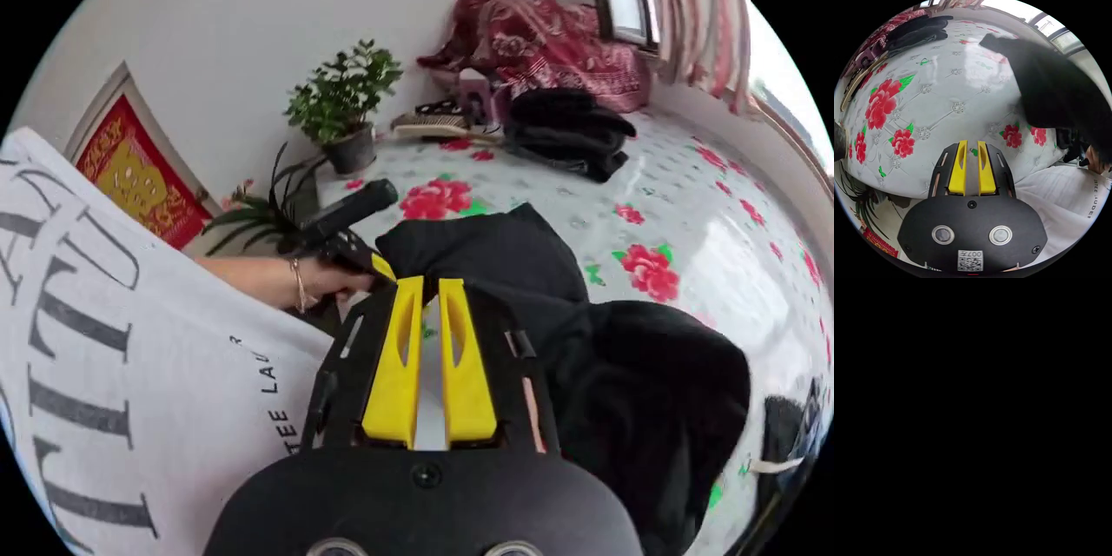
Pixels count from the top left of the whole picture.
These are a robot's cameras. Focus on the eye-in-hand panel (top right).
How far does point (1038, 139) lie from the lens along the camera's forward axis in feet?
0.836

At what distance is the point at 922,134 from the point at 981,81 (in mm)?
223

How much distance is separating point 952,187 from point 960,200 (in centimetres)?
1.6

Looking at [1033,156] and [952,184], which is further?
[1033,156]

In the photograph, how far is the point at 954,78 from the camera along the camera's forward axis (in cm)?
19.1

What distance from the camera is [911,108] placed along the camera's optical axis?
162 millimetres

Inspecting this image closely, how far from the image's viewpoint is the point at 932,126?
175mm

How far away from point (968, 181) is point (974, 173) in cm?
2.7

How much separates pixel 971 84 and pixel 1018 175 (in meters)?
0.305

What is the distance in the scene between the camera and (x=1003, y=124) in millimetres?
220

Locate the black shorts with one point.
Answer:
(1059,92)

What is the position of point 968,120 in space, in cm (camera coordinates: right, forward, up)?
(-1.5, 19.6, 5.0)

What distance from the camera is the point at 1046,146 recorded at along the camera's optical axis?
0.268 metres

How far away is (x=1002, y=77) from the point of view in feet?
0.759

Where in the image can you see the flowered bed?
(955,84)

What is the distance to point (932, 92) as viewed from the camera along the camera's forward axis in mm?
175

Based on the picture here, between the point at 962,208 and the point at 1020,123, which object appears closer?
the point at 962,208

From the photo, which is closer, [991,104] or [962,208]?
[962,208]

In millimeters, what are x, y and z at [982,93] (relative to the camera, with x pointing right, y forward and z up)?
(26, 210, 136)
